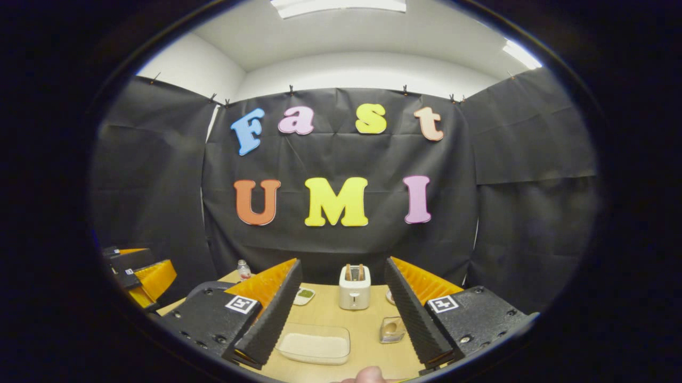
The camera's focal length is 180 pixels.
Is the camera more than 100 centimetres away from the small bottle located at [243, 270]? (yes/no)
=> no
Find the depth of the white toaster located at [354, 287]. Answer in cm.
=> About 57.7 centimetres from the camera.
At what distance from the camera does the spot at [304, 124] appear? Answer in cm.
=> Roughly 104.5 centimetres.
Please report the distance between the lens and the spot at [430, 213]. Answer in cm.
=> Maybe 97.6 centimetres.
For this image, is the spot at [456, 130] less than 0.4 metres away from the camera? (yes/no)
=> no
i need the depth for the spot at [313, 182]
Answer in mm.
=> Somewhere near 1018 millimetres.
